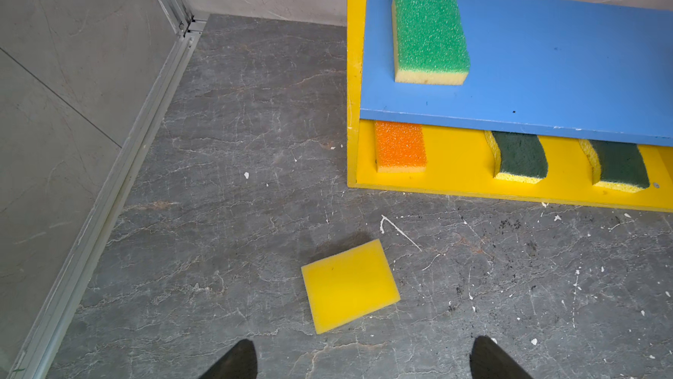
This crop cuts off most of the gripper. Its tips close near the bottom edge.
Counting only the direction the gripper points, the yellow sponge @ (350, 284) is ahead of the jaw tips by 16.2 cm.
The left/right displacement of the yellow sponge @ (350, 284) relative to the tool tip is 1.3 cm left.
